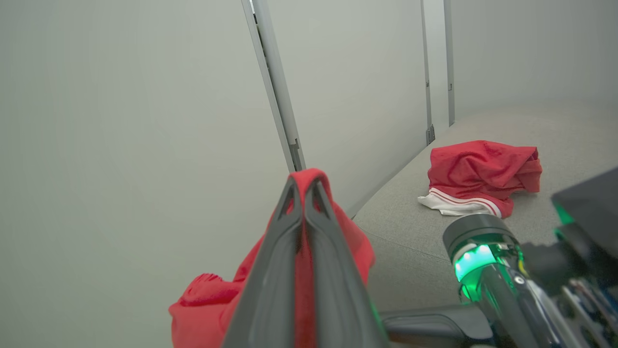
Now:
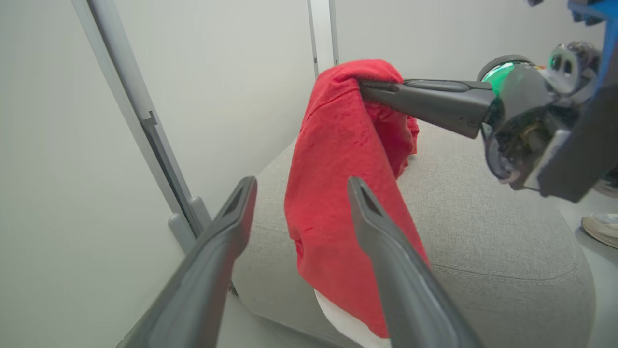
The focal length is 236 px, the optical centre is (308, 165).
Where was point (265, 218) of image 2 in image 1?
[385, 231]
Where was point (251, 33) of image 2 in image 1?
[370, 68]
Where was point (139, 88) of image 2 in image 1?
[291, 121]
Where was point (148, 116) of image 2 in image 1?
[294, 142]
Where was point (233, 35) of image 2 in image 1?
[356, 72]
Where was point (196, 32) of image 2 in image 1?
[330, 75]
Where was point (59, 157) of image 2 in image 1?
[245, 169]
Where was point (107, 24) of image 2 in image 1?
[277, 79]
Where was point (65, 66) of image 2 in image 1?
[254, 110]
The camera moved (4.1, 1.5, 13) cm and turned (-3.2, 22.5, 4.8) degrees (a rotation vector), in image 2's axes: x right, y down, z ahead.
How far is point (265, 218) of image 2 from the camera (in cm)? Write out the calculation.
Match in image 1: (385, 231)
Lens distortion: small
With the camera's turn undone = (385, 231) rotated by (3.2, -22.5, -4.8) degrees = (294, 211)
Disparity in x = 294 - 265 = 29 px
Pixels from centre = 294 - 308 = -14 px
Depth = (focal length * move right - pixels from centre * move ahead) / disparity = (236 * 4.1 - (-14) * 13) / 29 = (967.6 - (-182)) / 29 = 1149.6 / 29 = 39.6 cm
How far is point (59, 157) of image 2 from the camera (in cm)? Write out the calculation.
Match in image 1: (245, 169)
Lens distortion: too large to triangulate
Depth ~ 39.7 cm
